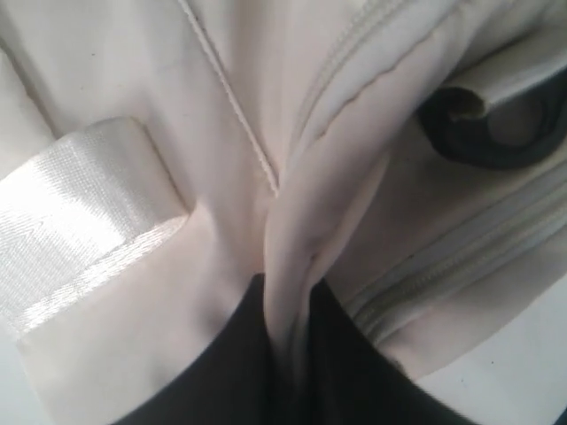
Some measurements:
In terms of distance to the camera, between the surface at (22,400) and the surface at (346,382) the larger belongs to the surface at (22,400).
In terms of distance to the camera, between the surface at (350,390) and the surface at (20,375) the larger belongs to the surface at (20,375).
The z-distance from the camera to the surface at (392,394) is 6.6 cm.
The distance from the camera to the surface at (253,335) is 8.6 cm.
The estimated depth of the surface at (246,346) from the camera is 8.2 cm.
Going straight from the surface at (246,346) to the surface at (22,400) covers 22.4 cm.
